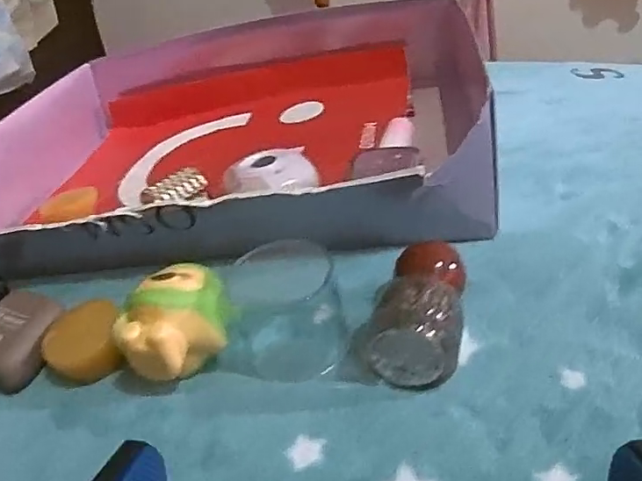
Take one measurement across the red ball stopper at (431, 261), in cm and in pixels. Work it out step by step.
Actual size: about 2.3 cm
Edge pixels: (400, 254), (464, 270)
Size in the image = sqrt((464 - 400)^2 + (270 - 254)^2) = 66 px
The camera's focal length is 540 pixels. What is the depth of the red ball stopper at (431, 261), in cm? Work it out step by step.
Distance = focal length * actual size / size in the image = 540 * 2.3 / 66 = 18.8 cm
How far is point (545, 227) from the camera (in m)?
0.23
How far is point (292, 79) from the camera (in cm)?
38.1
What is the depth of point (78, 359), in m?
0.18
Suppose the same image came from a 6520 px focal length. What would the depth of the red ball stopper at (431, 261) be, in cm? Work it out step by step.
Distance = focal length * actual size / size in the image = 6520 * 2.3 / 66 = 227.2 cm
